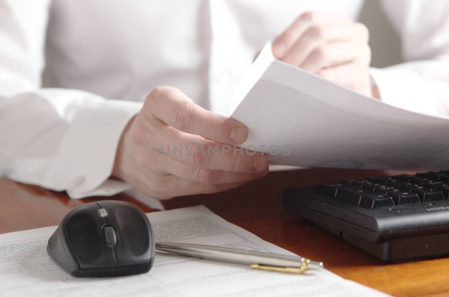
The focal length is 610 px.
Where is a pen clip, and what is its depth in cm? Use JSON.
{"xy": [283, 268], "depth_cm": 40.3}
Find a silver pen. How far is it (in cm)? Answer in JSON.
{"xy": [242, 256], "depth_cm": 41.4}
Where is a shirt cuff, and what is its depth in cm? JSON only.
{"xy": [92, 149], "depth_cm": 65.4}
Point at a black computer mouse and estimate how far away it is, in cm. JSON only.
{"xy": [103, 241], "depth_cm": 40.7}
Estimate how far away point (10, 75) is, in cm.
83.4
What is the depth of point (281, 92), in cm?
41.7
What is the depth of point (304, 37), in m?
0.695
